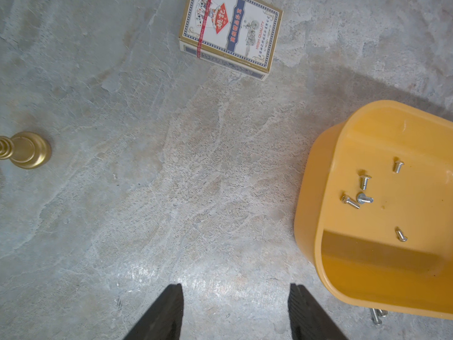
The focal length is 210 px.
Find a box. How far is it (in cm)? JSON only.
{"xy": [242, 21], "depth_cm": 19.2}
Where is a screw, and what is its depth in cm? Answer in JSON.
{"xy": [365, 177], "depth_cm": 23.4}
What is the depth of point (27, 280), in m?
0.183
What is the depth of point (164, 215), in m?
0.203
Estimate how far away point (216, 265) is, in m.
0.215
